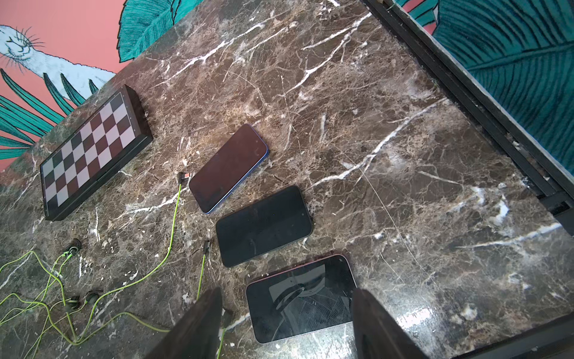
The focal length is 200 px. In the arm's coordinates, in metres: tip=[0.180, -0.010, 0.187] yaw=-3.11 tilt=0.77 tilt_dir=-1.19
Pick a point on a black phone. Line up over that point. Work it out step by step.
Black phone: at (273, 222)
Where the gripper would land: (328, 262)
Offset right in the image ≈ -0.074 m
Offset up in the image ≈ 0.048 m
Image right, in the arm's axes = (cos(yaw), sin(yaw)) = (cos(-3.11), sin(-3.11)) = (-1.000, -0.032)
Image up, in the arm's axes = (-sin(yaw), cos(yaw)) = (0.032, -1.000)
Move = offset right × image right + offset up × image up = -0.074 × (-1.000, -0.032) + 0.048 × (0.032, -1.000) = (0.076, -0.046) m
Goal = tip + move = (0.180, -0.010) + (0.076, -0.046) = (0.256, -0.056) m
Length of the move = √(0.076² + (-0.046)²) = 0.089 m
Lined up before the move (within 0.02 m)? 0.089 ≥ 0.02, so no
